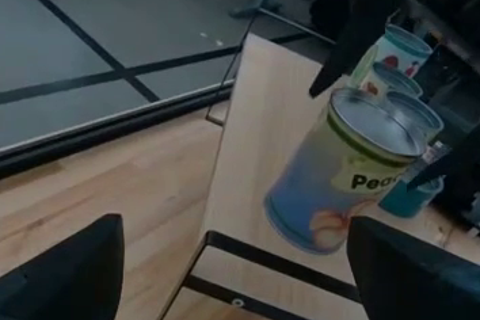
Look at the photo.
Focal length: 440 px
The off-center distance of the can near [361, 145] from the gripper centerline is three inches to the right.
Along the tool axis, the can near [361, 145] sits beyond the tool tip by six inches.
